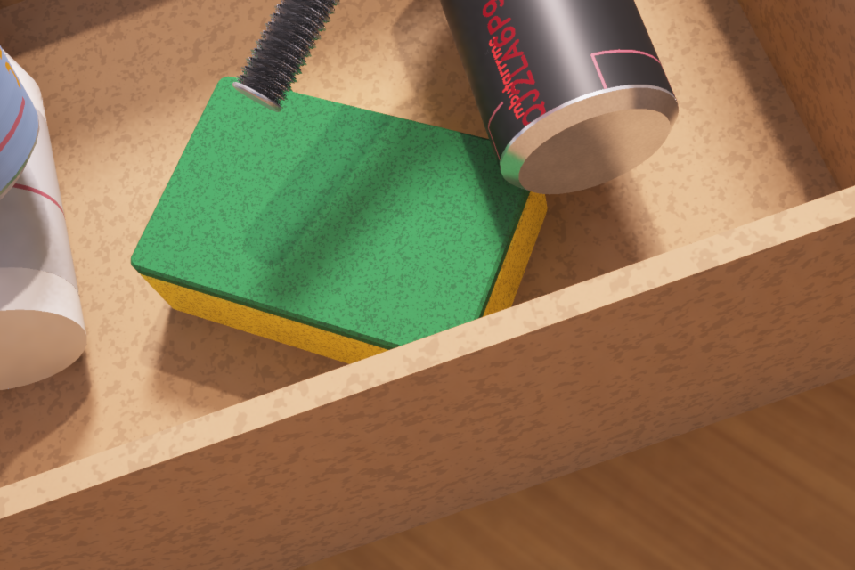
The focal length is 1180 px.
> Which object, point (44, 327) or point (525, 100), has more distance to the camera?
Point (44, 327).
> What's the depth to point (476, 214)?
Approximately 35.7 centimetres.
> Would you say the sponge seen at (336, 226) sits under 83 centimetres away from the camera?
Yes.
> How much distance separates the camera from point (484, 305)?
Approximately 34.7 centimetres.
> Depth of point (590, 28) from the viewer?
Approximately 31.8 centimetres.
